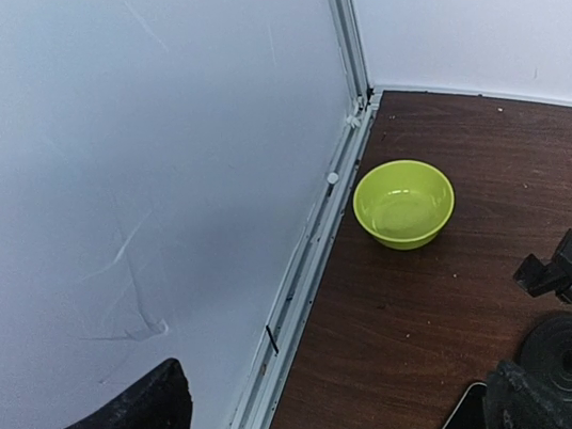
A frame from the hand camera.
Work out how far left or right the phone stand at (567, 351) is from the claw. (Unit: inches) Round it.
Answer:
9in to the right
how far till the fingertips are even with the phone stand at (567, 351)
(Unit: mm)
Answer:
roughly 134mm
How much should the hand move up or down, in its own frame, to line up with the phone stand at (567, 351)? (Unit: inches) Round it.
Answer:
7in down
